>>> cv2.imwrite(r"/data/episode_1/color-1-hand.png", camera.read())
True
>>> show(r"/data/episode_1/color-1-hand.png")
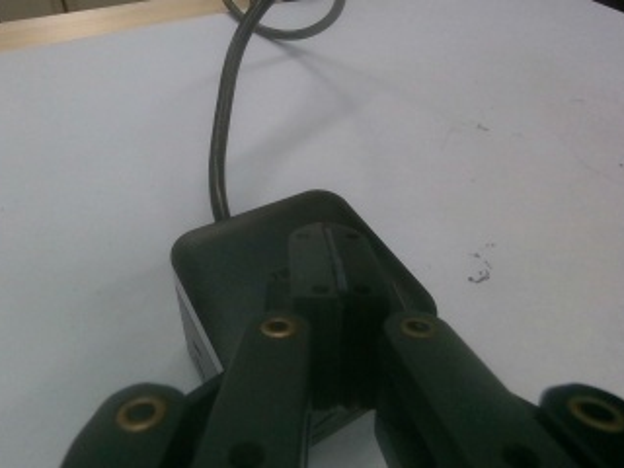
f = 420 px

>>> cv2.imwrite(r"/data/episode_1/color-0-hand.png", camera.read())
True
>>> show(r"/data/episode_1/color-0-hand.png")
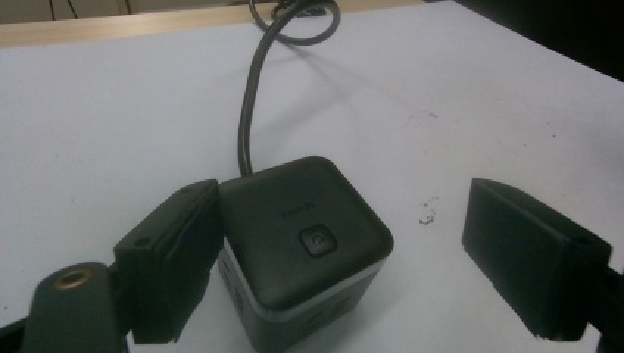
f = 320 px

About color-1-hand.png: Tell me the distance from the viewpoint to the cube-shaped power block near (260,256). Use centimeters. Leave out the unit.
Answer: 11.6
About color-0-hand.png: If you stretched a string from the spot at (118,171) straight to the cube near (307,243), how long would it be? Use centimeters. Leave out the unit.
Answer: 14.8
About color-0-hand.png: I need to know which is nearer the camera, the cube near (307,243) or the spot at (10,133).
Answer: cube near (307,243)
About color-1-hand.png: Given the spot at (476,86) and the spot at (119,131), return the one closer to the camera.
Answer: spot at (119,131)
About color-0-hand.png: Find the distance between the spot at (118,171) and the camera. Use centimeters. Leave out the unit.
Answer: 19.9
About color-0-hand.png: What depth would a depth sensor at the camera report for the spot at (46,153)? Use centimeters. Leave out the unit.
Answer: 19.9
